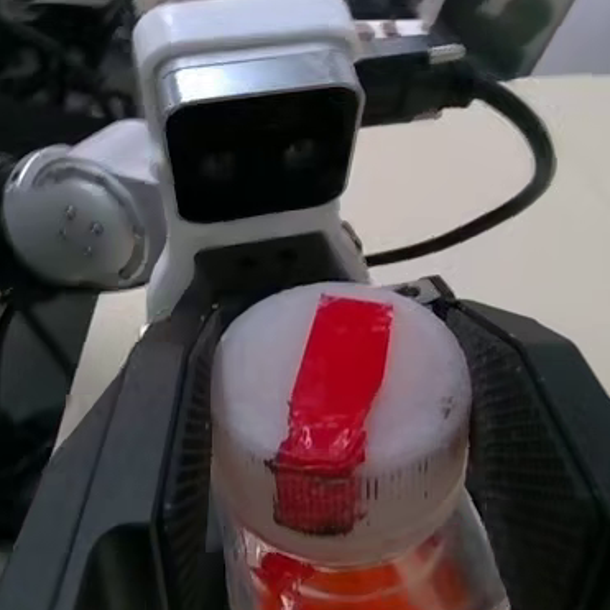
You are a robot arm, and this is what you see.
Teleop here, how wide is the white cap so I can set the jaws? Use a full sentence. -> The real width of the white cap is roughly 0.032 m.
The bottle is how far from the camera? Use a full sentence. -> Relative to the camera, the bottle sits at a depth of 0.084 m.
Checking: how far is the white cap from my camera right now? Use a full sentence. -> Seen from the camera, the white cap lies at a depth of 0.078 m.
